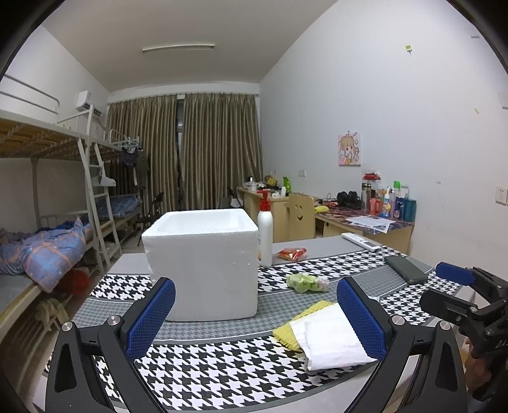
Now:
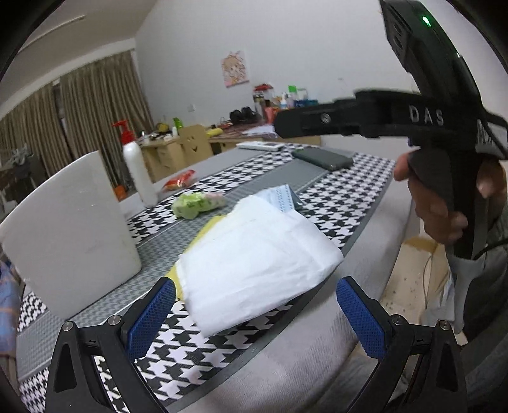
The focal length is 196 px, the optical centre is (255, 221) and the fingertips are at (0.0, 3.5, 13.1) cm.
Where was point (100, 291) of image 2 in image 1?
[217, 317]
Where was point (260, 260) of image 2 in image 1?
[353, 340]
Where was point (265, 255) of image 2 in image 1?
[356, 338]
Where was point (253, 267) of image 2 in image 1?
[347, 342]
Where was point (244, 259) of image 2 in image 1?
[344, 336]
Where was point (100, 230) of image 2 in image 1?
[244, 282]
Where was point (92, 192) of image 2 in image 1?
[250, 256]
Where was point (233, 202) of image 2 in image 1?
[333, 291]
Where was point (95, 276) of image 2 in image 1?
[219, 306]
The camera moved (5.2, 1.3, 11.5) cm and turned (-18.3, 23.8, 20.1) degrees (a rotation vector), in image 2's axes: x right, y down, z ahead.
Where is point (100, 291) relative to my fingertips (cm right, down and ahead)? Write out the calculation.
Same point in image 1: (217, 317)
Lens distortion: too large to triangulate
Estimated depth ~ 17.9 cm
Right of the camera ~ -19.7 cm
Down from the camera ~ 8.9 cm
From the fingertips = (right, down, depth) - fingertips = (-19.7, 8.9, 17.9) - (0.0, 3.5, 13.1) = (-19.7, 5.4, 4.8) cm
Between the fingers? no
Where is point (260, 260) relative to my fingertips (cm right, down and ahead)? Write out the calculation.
Same point in image 1: (353, 340)
Lens distortion: too large to triangulate
Estimated depth ~ 12.8 cm
Right of the camera = (x - centre x) * depth / focal length = (260 - 255) * 12.8 / 196 = 0.3 cm
Down from the camera = (y - centre y) * depth / focal length = (260 - 221) * 12.8 / 196 = 2.5 cm
From the fingertips = (right, down, depth) - fingertips = (0.3, 2.5, 12.8) - (0.0, 3.5, 13.1) = (0.3, -1.0, -0.3) cm
Between the fingers? yes
